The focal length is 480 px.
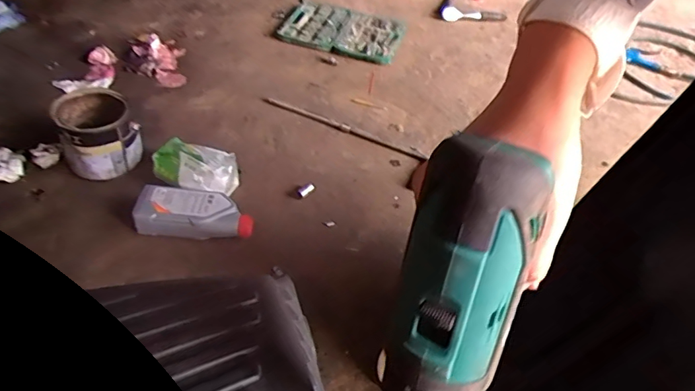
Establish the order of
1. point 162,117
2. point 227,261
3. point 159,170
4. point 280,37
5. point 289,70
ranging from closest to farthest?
point 227,261, point 159,170, point 162,117, point 289,70, point 280,37

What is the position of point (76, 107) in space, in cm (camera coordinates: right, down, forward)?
(-62.7, -20.3, 110.9)

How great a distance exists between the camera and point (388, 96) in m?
1.422

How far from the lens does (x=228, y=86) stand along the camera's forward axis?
1.401m

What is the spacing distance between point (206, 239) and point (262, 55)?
771 millimetres

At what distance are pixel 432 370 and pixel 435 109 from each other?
1.308 m

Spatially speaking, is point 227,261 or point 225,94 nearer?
point 227,261

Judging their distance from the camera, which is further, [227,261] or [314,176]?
[314,176]

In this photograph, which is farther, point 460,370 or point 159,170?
point 159,170

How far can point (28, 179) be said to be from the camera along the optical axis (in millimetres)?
1091

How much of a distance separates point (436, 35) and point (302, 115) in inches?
24.72

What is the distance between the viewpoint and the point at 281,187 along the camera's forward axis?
1.146 meters

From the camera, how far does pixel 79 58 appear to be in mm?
1472

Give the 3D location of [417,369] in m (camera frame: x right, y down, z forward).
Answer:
(0.031, 0.078, 0.216)

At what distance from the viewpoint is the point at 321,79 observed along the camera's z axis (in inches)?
57.55

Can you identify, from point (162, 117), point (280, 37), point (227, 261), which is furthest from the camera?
point (280, 37)

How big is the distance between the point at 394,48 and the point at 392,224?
693 millimetres

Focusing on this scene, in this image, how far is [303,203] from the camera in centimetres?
111.5

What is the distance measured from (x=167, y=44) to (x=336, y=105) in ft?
1.942

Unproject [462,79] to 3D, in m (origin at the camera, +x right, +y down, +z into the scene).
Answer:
(0.370, -0.375, 1.584)

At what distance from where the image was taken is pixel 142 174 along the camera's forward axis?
1.158 m

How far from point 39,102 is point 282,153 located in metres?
0.718

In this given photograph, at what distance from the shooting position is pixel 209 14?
167.2 centimetres
